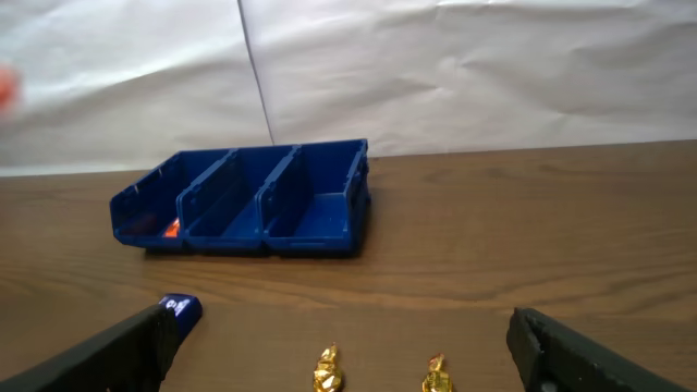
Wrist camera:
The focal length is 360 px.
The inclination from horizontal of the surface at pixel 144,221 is 86°.
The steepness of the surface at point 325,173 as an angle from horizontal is 85°.
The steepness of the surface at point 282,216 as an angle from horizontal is 83°.
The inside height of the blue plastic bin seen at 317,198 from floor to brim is 3 inches.
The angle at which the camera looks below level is 29°.
